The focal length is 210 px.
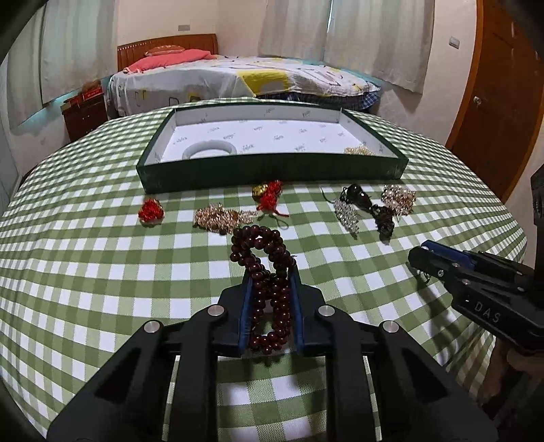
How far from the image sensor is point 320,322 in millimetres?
73

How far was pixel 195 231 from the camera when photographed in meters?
0.167

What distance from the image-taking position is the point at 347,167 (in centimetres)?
22.5

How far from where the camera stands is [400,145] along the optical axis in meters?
0.378

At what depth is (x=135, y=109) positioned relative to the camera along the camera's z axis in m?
1.074

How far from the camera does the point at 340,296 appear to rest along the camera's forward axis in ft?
0.445

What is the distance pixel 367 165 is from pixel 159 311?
0.255 metres

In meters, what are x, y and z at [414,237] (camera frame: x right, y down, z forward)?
(0.149, 0.019, 0.183)

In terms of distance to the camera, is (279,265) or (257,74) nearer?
(279,265)

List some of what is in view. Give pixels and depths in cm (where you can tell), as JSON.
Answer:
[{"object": "pearl brooch", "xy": [398, 199], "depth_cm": 21.3}, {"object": "red tassel", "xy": [270, 193], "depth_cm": 19.3}, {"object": "green jewelry box", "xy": [272, 170], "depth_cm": 20.9}, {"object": "crystal clip", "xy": [347, 212], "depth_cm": 19.5}, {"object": "white bangle", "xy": [208, 146]}, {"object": "gold brooch", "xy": [218, 217], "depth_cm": 17.4}]

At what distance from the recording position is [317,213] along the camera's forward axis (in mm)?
195

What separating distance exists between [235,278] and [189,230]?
0.197 ft

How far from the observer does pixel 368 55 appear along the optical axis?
45.51 inches

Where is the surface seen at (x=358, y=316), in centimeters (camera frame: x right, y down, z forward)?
(5.9, 6.7, 12.4)

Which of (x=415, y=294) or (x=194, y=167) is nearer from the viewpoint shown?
(x=415, y=294)

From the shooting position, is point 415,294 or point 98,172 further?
point 98,172

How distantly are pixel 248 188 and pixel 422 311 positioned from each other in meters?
0.200

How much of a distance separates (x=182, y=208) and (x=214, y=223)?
4.1 centimetres
